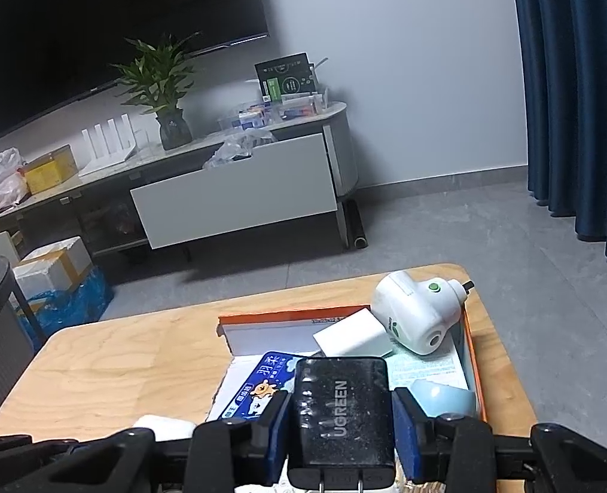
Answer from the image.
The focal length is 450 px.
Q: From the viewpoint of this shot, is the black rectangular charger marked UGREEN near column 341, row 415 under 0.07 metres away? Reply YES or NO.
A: NO
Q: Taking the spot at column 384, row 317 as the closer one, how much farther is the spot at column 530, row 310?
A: 0.63 metres more distance.
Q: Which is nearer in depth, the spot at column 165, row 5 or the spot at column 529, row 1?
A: That's the spot at column 529, row 1.
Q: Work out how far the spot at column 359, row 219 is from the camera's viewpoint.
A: Roughly 1.59 metres.
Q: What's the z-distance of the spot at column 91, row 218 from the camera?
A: Depth: 1.48 metres.
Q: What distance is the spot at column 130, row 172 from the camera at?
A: Roughly 1.36 metres.
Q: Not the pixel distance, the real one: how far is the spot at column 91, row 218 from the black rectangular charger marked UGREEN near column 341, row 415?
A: Approximately 1.57 metres.
